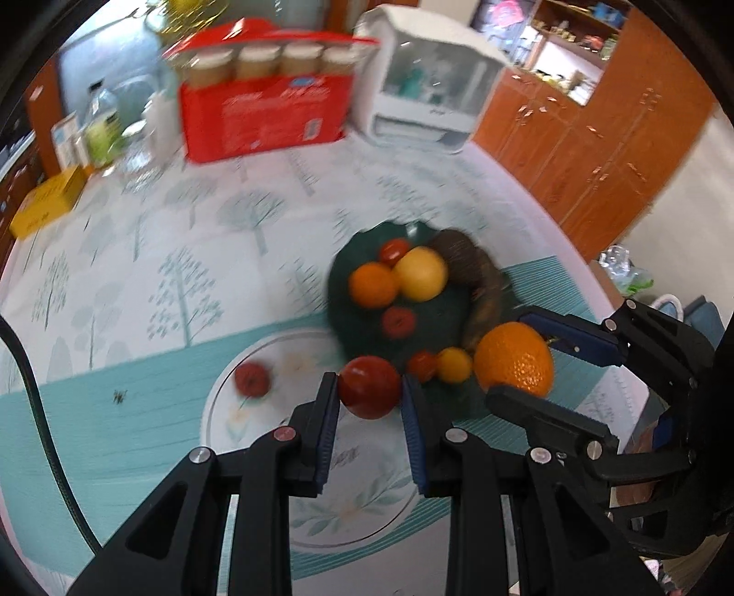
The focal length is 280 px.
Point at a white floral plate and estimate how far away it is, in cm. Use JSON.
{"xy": [220, 413], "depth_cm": 20.6}
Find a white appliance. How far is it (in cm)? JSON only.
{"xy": [431, 101], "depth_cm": 41.4}
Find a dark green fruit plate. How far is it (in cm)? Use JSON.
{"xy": [344, 294], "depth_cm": 27.1}
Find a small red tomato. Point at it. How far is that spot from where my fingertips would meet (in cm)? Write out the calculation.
Where the fingertips would meet: at (364, 384), depth: about 13.1 cm
Small red tomato: at (369, 388), depth: about 11.1 cm
Ahead = object depth - fingertip depth = 11.1 - 13.1 = -2.0 cm
Right of the fingertips: about 0.2 cm
Down from the fingertips: about -0.3 cm
Total distance = sqrt(ahead^2 + right^2 + down^2) = sqrt((-2.0)^2 + 0.2^2 + (-0.3)^2) = 2.0 cm
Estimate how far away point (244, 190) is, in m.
0.346
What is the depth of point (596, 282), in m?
0.451
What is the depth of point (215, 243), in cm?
29.1
